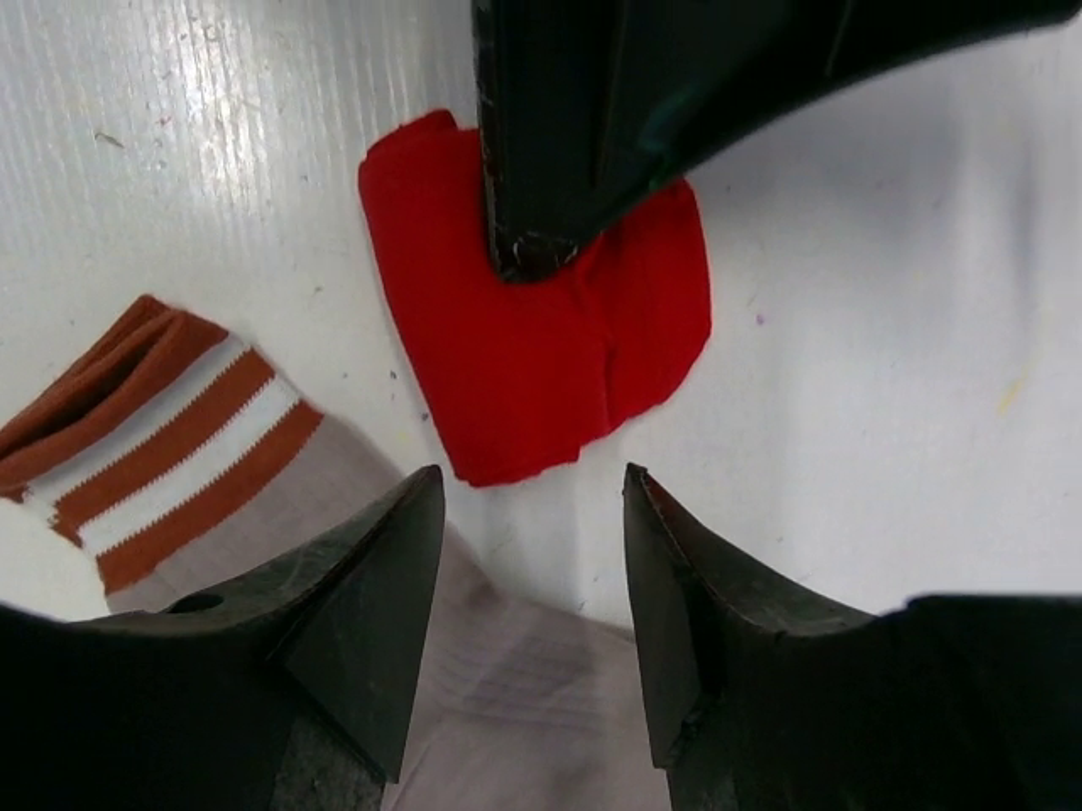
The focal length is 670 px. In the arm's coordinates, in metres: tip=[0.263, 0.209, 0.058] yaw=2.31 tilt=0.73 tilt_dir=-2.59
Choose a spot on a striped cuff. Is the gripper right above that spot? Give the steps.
Striped cuff: pixel (171, 423)
Where the gripper would land: (519, 457)
Offset right in the picture ≈ -0.091 m
Offset up in the picture ≈ 0.009 m
Picture right, in the arm's axes = (cos(yaw), sin(yaw)) = (cos(2.31), sin(2.31)) = (-0.674, 0.739)
Picture up, in the arm's axes = (-sin(yaw), cos(yaw)) = (-0.739, -0.674)
Move = offset right · picture right + offset up · picture up = -0.091 · (-0.674, 0.739) + 0.009 · (-0.739, -0.674) = (0.055, -0.073) m
New position = tip + move = (0.263, 0.209) + (0.055, -0.073) = (0.318, 0.136) m
Distance to move = √(0.055² + (-0.073)²) = 0.091 m
Lined up (within 0.02 m)? 0.091 ≥ 0.02, so no
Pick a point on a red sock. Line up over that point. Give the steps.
Red sock: pixel (531, 370)
Where the gripper would land: (519, 457)
Offset right in the picture ≈ 0.004 m
Offset up in the picture ≈ 0.022 m
Picture right, in the arm's axes = (cos(yaw), sin(yaw)) = (cos(2.31), sin(2.31)) = (-0.674, 0.739)
Picture up, in the arm's axes = (-sin(yaw), cos(yaw)) = (-0.739, -0.674)
Move = offset right · picture right + offset up · picture up = 0.004 · (-0.674, 0.739) + 0.022 · (-0.739, -0.674) = (-0.019, -0.012) m
New position = tip + move = (0.263, 0.209) + (-0.019, -0.012) = (0.244, 0.197) m
Distance to move = √((-0.019)² + (-0.012)²) = 0.022 m
Lined up to begin with (within 0.02 m)? 0.022 ≥ 0.02, so no
